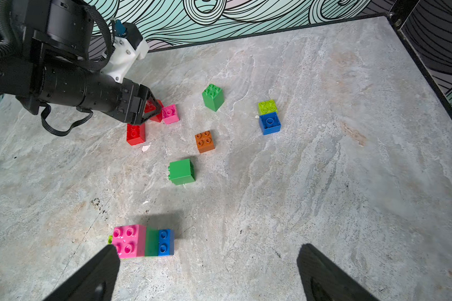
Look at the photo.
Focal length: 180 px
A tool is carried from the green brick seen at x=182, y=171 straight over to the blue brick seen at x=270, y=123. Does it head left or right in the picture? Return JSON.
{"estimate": "right"}
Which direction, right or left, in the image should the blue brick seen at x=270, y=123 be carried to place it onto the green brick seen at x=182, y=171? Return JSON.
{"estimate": "left"}
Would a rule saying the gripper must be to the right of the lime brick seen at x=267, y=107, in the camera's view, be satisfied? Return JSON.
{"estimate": "no"}
